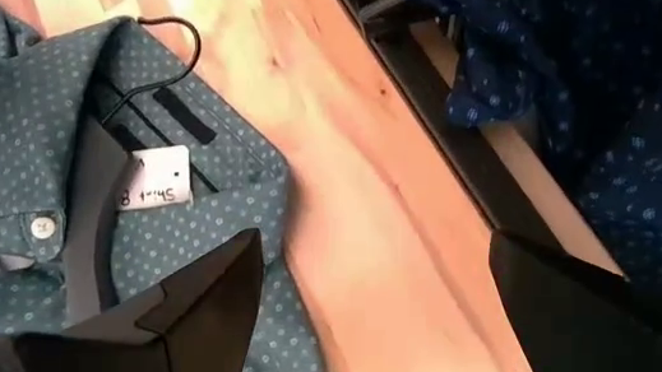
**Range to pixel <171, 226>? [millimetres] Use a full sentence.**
Along the camera's viewing axis, pixel <171, 226> is 237 mm out.

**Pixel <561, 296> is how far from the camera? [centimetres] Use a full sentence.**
The depth of pixel <561, 296> is 7.7 cm.

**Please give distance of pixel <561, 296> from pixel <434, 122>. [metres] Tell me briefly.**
Straight-line distance, pixel <561, 296> to pixel <434, 122>: 0.160 m.

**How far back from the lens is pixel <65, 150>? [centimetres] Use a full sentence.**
Pixel <65, 150> sits 23.8 cm from the camera.

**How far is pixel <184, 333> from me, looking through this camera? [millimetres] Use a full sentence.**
Relative to the camera, pixel <184, 333> sits at a depth of 62 mm.

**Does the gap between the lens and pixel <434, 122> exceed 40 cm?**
no

